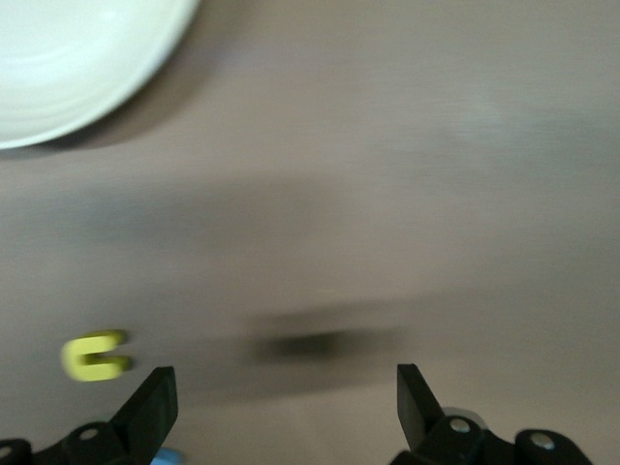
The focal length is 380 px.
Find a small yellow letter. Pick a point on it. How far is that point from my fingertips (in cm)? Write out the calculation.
Where the fingertips would meet: pixel (287, 370), depth ≈ 16.4 cm
Small yellow letter: pixel (82, 363), depth ≈ 18.9 cm
Forward = object depth - fingertip depth = 18.9 - 16.4 = 2.5 cm
Right of the fingertips ≈ -10.6 cm
Down from the fingertips ≈ 0.6 cm
Distance = sqrt(forward^2 + right^2 + down^2) = sqrt(2.5^2 + (-10.6)^2 + 0.6^2) = 10.9 cm
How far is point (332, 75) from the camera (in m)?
0.173
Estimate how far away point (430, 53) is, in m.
0.172
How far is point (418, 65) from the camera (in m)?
0.173
